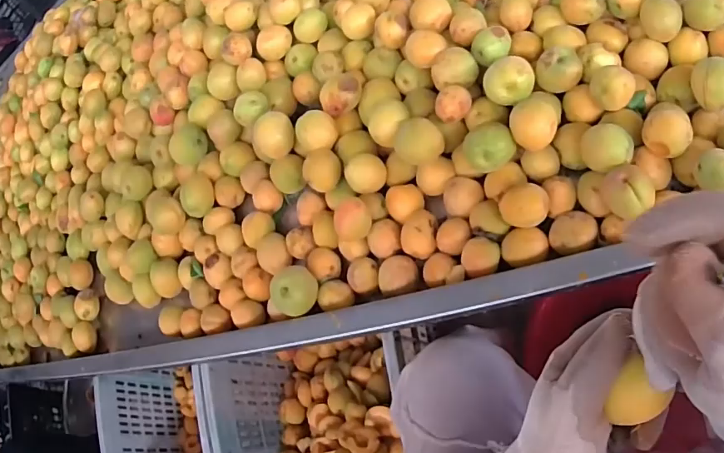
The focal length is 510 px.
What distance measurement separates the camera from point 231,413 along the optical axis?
79.3 centimetres

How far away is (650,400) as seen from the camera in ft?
0.759

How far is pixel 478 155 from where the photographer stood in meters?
0.453

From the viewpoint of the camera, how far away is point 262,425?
0.852 metres

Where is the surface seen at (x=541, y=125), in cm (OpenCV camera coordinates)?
(15.8, -9.1, 43.1)

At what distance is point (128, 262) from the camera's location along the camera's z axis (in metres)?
0.676

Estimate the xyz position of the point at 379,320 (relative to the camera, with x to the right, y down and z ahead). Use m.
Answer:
(0.014, 0.085, 0.469)

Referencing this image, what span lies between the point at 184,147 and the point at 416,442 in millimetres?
462

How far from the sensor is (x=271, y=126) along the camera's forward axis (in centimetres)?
57.4

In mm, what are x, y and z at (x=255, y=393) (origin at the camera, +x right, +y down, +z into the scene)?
(-211, 288, 878)

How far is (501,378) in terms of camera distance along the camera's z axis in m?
0.408

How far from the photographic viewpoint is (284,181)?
23.92 inches

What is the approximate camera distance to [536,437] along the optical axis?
0.250 metres
